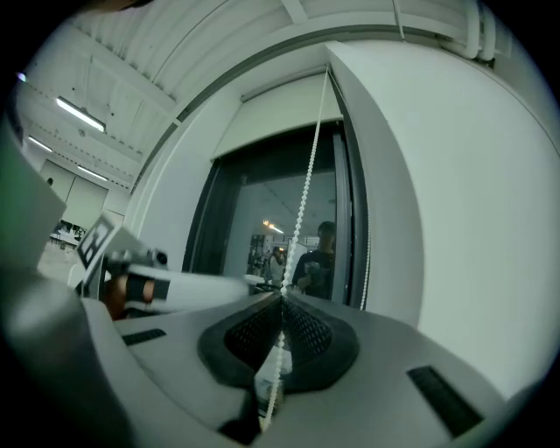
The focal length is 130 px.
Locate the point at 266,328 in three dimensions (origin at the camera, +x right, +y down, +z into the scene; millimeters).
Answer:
(-11, 76, 80)

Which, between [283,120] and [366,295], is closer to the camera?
[366,295]

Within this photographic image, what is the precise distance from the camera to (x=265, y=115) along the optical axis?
609 mm

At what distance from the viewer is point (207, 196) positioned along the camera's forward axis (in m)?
0.679

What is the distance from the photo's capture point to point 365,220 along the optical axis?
0.975ft

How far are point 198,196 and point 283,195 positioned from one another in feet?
1.644

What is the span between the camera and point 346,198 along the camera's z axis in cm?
36.8

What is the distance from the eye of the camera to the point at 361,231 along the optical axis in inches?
11.60

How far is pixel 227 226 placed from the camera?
57.0 cm

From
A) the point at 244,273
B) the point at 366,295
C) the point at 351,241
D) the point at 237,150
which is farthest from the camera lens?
the point at 237,150

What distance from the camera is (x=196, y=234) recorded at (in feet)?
2.052

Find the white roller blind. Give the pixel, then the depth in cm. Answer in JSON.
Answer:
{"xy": [281, 115], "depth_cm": 55.4}

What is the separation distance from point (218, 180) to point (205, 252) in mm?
401

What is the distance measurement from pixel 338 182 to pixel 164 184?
0.756 meters

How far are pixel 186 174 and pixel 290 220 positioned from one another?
1.979 ft

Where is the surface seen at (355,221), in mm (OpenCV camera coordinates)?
(188, -5, 308)

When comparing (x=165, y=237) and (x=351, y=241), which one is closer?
(x=351, y=241)

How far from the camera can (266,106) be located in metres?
0.647

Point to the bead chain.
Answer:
(304,192)
